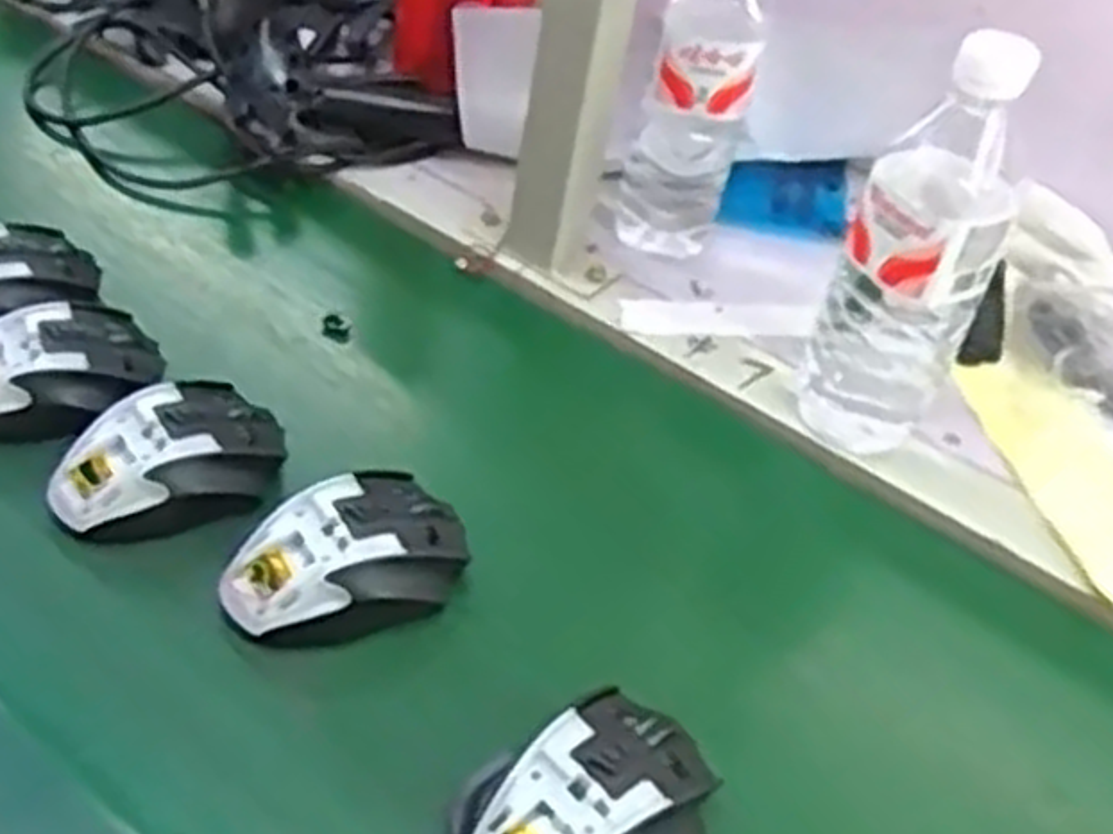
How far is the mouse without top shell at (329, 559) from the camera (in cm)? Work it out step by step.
Edges: (218, 595), (463, 523)
Actual size ≈ 11.9 cm
Apparent size = √((463 - 218)² + (595 - 523)²) = 255 px
Focal length ≈ 1320 px
Distance = focal length · actual size / apparent size = 1320 · 11.9 / 255 = 61.6 cm
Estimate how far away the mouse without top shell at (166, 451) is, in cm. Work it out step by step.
Edges: (45, 498), (282, 429)
Actual size ≈ 12.3 cm
Apparent size = √((282 - 45)² + (498 - 429)²) = 247 px
Distance = focal length · actual size / apparent size = 1320 · 12.3 / 247 = 65.7 cm
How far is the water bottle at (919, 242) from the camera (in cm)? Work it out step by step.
Edges: (1020, 35), (827, 445)
Actual size ≈ 22.7 cm
Apparent size = √((1020 - 827)² + (445 - 35)²) = 453 px
Distance = focal length · actual size / apparent size = 1320 · 22.7 / 453 = 66.1 cm
